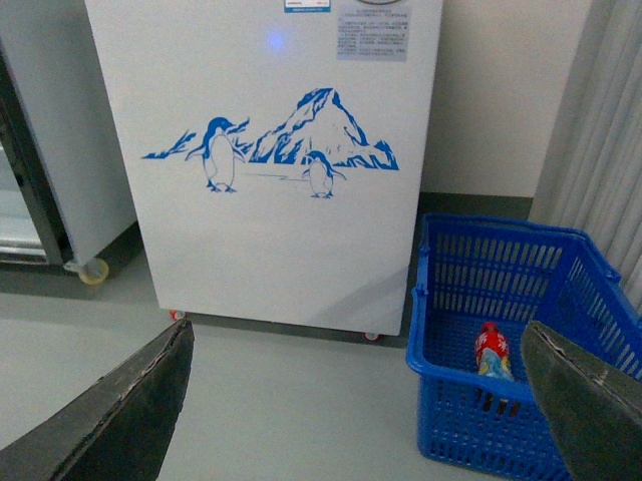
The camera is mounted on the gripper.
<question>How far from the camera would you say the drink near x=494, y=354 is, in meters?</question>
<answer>0.730 meters</answer>
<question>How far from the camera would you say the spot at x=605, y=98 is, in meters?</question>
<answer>0.755 meters</answer>
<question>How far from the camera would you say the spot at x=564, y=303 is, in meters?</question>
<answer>0.800 meters</answer>
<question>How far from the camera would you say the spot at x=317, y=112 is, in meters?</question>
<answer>0.616 meters</answer>
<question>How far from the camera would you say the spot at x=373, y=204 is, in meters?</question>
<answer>0.680 meters</answer>
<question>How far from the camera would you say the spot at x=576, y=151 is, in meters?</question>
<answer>0.863 meters</answer>
